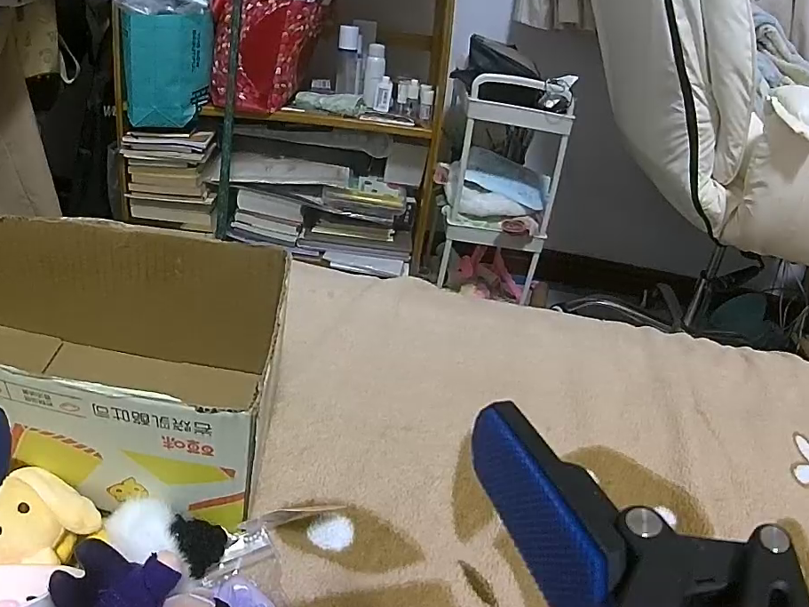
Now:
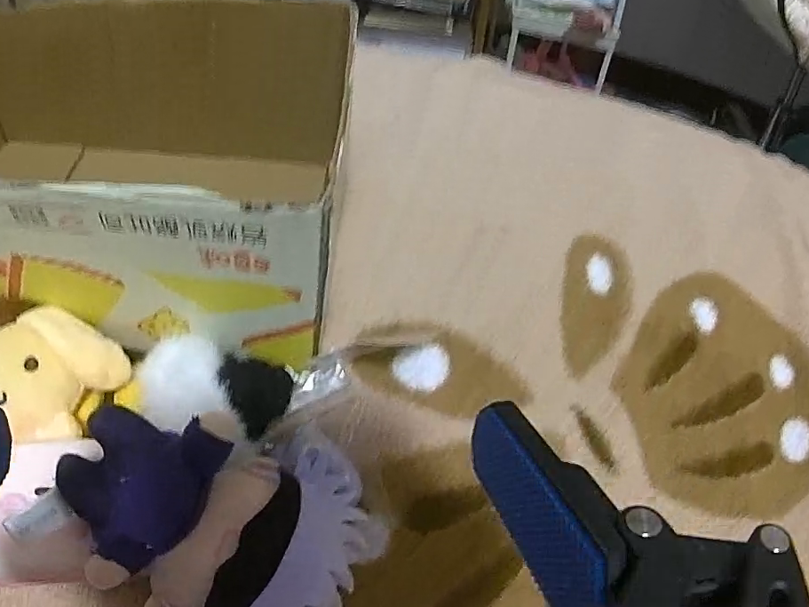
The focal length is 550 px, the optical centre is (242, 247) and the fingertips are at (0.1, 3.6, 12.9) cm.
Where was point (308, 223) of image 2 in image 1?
[242, 423]
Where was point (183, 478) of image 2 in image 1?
[143, 596]
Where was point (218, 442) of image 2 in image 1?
[170, 571]
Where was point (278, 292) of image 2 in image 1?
[218, 471]
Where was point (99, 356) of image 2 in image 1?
[78, 508]
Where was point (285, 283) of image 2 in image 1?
[223, 464]
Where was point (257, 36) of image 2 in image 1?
[212, 274]
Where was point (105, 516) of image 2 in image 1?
out of view
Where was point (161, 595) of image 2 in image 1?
out of view
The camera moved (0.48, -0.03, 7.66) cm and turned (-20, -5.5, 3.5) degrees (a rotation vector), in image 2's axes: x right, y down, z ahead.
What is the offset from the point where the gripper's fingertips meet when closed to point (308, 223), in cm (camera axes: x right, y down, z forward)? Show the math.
In image 1: (242, 423)
Lens distortion: small
Without the rotation = (242, 423) rotated by (20, 5.5, -3.5) degrees = (299, 224)
Disparity in x = 299 - 308 = -9 px, too small to triangulate
Depth by eye ≈ 16.4 cm
Right of the camera = (x - centre x) * depth / focal length = (308 - 242) * 16.4 / 550 = 2.0 cm
Down from the camera = (y - centre y) * depth / focal length = (223 - 247) * 16.4 / 550 = -0.7 cm
Offset = (right, down, depth) - fingertips = (2.0, -0.7, 16.4) - (0.1, 3.6, 12.9) = (1.9, -4.3, 3.5) cm
Between the fingers? no
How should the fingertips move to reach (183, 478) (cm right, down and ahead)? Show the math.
In image 1: (143, 596)
Lens distortion: too large to triangulate
Depth by eye ≈ 16.2 cm
Right of the camera ≈ -1.9 cm
Down from the camera ≈ 7.3 cm
Offset = (right, down, depth) - fingertips = (-1.9, 7.3, 16.2) - (0.1, 3.6, 12.9) = (-2.0, 3.7, 3.3) cm
Between the fingers? no
